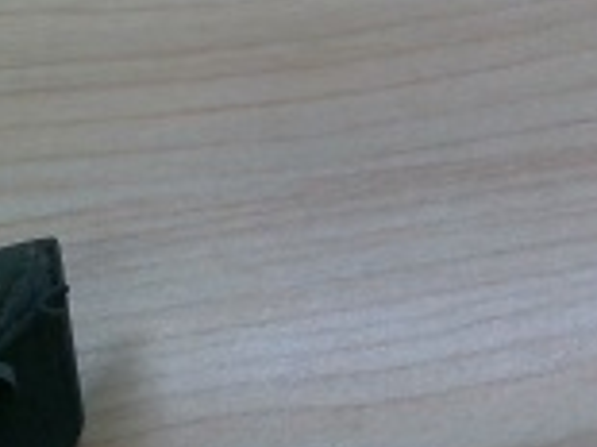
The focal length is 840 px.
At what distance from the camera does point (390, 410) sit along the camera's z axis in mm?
97

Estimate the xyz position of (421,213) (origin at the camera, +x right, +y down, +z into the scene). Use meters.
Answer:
(0.016, -0.001, 0.107)

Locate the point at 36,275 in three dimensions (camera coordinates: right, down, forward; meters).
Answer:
(-0.024, 0.005, 0.080)

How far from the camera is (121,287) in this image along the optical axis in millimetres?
108

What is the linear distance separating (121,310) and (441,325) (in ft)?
0.130

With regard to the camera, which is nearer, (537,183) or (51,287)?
(51,287)

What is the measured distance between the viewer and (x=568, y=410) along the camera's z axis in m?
0.094

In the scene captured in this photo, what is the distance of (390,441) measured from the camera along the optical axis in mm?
95

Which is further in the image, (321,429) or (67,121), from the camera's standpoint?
(67,121)

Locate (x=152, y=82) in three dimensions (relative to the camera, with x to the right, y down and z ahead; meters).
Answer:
(-0.020, -0.019, 0.121)

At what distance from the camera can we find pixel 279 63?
0.393 feet

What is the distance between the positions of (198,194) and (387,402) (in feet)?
0.122

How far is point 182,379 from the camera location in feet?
0.333

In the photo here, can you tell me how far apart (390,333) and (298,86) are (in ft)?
0.125

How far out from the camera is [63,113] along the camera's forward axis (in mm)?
120

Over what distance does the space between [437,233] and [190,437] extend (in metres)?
0.039

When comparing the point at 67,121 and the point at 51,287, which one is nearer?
the point at 51,287

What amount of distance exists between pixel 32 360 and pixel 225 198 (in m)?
0.040

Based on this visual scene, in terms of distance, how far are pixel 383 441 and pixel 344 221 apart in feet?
0.094

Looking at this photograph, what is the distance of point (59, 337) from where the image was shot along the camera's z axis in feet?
0.271

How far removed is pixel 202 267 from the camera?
10.8cm
